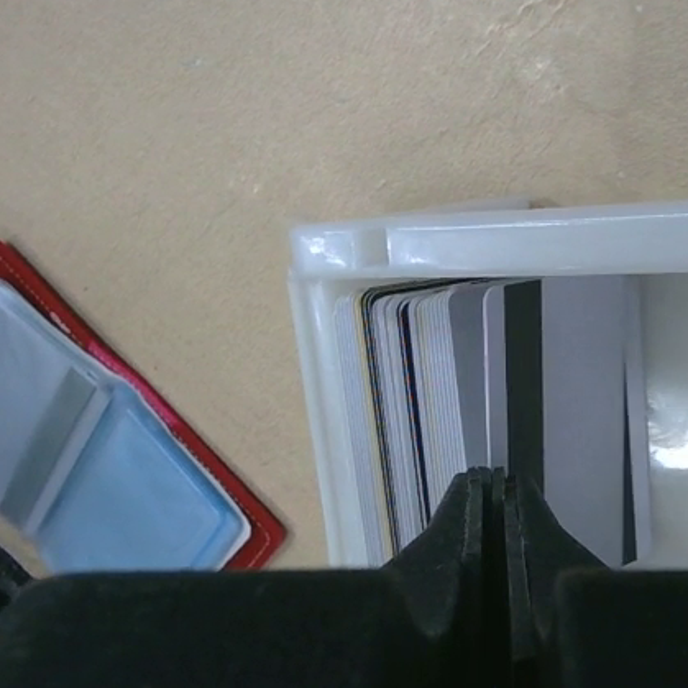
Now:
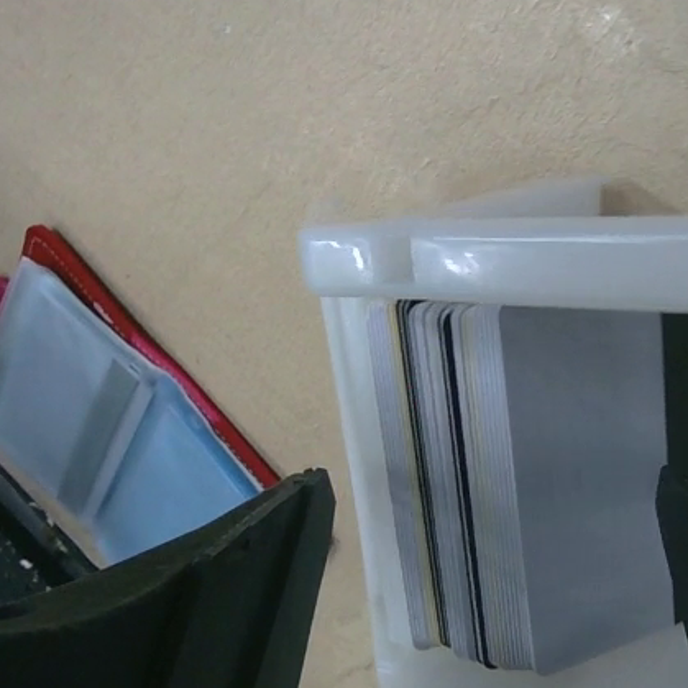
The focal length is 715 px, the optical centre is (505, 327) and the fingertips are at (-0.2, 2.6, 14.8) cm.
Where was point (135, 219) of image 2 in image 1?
[96, 234]
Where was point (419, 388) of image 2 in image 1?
[380, 370]
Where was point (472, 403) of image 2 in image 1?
[425, 381]
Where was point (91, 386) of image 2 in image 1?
[45, 395]
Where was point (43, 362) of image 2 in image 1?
out of view
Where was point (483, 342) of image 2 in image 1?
[435, 328]
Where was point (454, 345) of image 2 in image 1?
[410, 332]
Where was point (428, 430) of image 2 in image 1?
[388, 407]
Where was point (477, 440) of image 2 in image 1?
[430, 415]
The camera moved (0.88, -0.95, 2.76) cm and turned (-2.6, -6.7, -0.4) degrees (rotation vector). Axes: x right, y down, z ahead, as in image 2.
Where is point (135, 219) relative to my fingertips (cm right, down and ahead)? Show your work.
Match in image 1: (96, 234)
Lens distortion: small
With the camera's turn undone = (96, 234) rotated by (2.6, 6.7, 0.4) degrees = (199, 205)
Parallax in x = 199 - 135 = 64 px
Pixels from centre = 199 - 505 = -306 px
Depth = (focal length × move right - pixels from centre × move ahead) / parallax = (715 × 0.88 - (-306) × 2.76) / 64 = (629.2 - (-844.56)) / 64 = 1473.76 / 64 = 23.0 cm
Right of the camera = (x - centre x) × depth / focal length = (135 - 505) × 23.0 / 715 = -11.9 cm
Down from the camera = (y - centre y) × depth / focal length = (219 - 327) × 23.0 / 715 = -3.5 cm
Offset = (right, down, depth) - fingertips = (-11.9, -3.5, 23.0) - (-0.2, 2.6, 14.8) = (-11.7, -6.1, 8.2) cm
Would closing now pinch that exact spot? no
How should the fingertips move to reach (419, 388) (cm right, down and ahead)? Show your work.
Match in image 1: (380, 370)
Lens distortion: small
With the camera's turn undone = (380, 370) rotated by (2.6, 6.7, 0.4) degrees = (465, 337)
Parallax in y = 337 - 388 = -51 px
Pixels from centre = 337 - 327 = 10 px
Depth = (focal length × move down - pixels from centre × move ahead) / parallax = (715 × (-0.95) - 10 × 2.76) / (-51) = (-679.25 - 27.6) / (-51) = -706.85 / (-51) = 13.9 cm
Right of the camera = (x - centre x) × depth / focal length = (419 - 505) × 13.9 / 715 = -1.7 cm
Down from the camera = (y - centre y) × depth / focal length = (388 - 327) × 13.9 / 715 = 1.2 cm
Offset = (right, down, depth) - fingertips = (-1.7, 1.2, 13.9) - (-0.2, 2.6, 14.8) = (-1.5, -1.4, -0.9) cm
Would closing now pinch that exact spot? maybe
